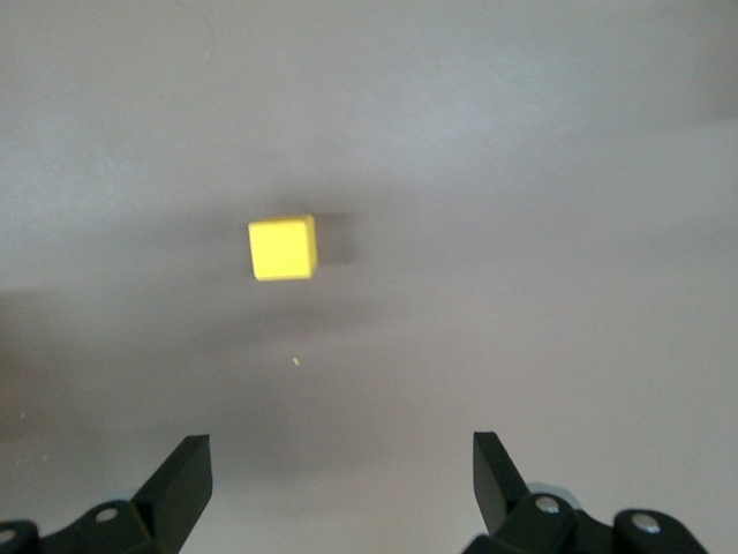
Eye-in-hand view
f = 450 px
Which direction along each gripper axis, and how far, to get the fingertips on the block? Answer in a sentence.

The move is 2.4 inches to the left, 2.6 inches up and 8.7 inches forward.

